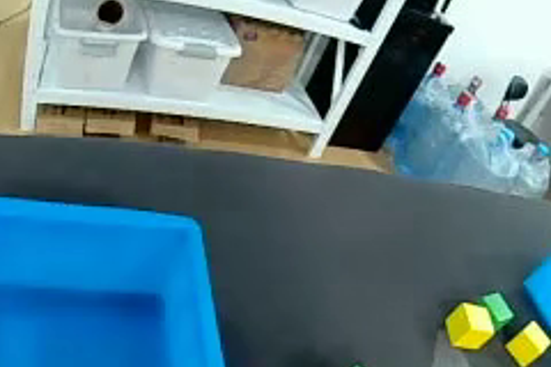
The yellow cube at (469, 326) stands 0.03m high.
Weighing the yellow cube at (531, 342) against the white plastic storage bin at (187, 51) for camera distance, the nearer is the yellow cube.
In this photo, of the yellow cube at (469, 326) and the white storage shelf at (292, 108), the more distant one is the white storage shelf.
